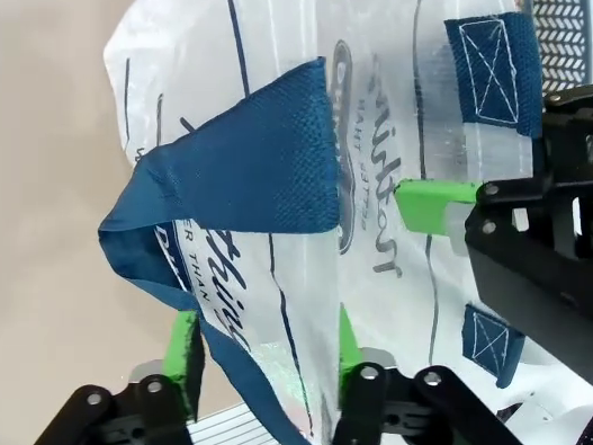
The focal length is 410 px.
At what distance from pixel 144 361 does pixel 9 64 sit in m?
0.329

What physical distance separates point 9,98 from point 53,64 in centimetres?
4.7

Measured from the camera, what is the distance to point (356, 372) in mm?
106

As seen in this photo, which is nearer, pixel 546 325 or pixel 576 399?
pixel 546 325

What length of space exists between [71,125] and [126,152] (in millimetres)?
54

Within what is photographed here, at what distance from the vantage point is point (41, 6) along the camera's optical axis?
24.9 cm

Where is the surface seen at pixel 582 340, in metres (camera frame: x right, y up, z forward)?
(0.071, -0.029, 0.081)

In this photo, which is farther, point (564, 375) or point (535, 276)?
point (564, 375)

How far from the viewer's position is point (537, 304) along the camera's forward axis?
3.71 inches

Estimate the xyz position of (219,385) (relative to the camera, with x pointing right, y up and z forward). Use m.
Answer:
(-0.093, -0.202, 0.470)

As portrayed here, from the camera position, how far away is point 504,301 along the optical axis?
0.108 metres

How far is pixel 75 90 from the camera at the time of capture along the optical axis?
0.951ft

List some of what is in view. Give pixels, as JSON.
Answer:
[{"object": "strap", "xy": [251, 174]}]

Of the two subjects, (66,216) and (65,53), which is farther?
(66,216)

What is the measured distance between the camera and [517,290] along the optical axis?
0.328 feet

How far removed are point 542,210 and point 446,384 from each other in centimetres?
6.1

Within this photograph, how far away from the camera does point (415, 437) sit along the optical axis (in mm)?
101

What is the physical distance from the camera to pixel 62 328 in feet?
1.166
